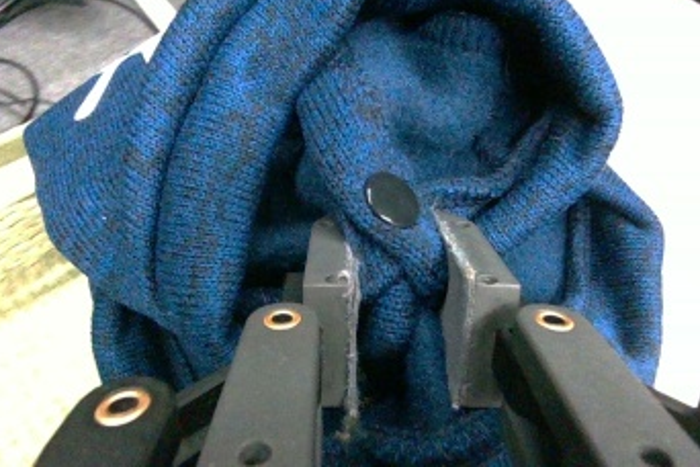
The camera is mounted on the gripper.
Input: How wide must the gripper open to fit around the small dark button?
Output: 0.012 m
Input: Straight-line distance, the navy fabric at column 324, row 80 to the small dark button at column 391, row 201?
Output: 0.028 m
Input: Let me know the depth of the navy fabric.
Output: 0.090 m
